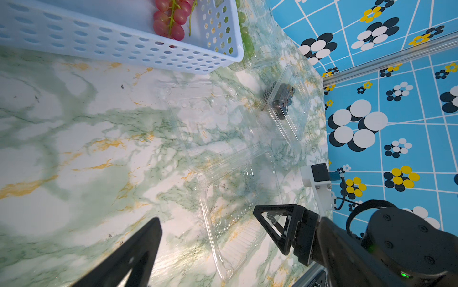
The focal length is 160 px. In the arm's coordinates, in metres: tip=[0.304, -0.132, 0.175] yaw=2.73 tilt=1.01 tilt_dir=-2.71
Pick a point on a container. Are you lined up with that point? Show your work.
Container: pixel (104, 30)
Spot straight below the gripper: (145, 198)
Gap right in the picture ≈ -0.070 m
Gap up in the picture ≈ 0.135 m
Picture right, in the arm's axes = (cos(yaw), sin(yaw)) = (cos(2.73), sin(2.73)) = (-0.916, 0.400)
Picture up, in the arm's axes = (-sin(yaw), cos(yaw)) = (-0.400, -0.916)
Move = gap right * picture right + gap up * picture up = -0.070 * (-0.916, 0.400) + 0.135 * (-0.400, -0.916) = (0.010, -0.152) m
New position = tip + move = (0.304, -0.132) + (0.010, -0.152) = (0.314, -0.284) m
Distance to move = sqrt(0.010^2 + (-0.152)^2) = 0.152 m
Lined up (within 0.02 m)? 0.152 >= 0.02, so no
